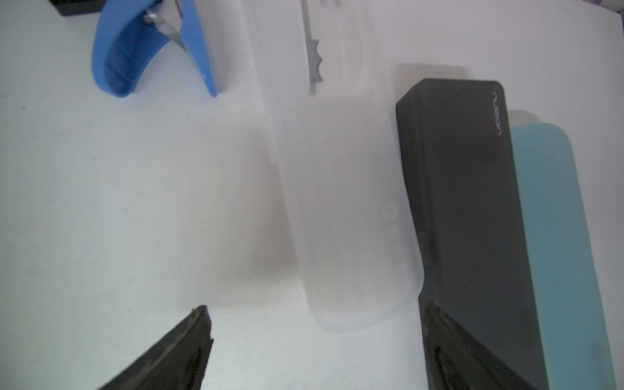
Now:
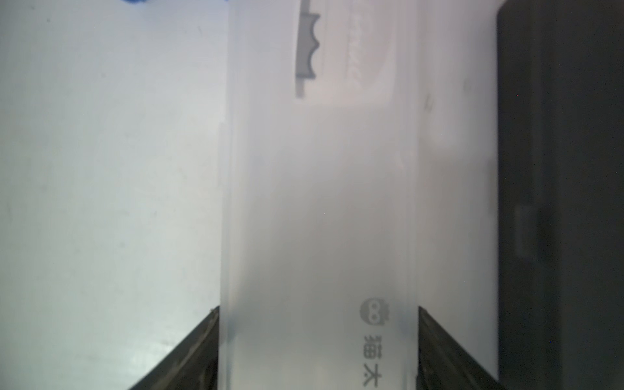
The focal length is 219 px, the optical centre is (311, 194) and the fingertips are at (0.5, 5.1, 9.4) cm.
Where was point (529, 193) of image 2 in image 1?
[423, 224]
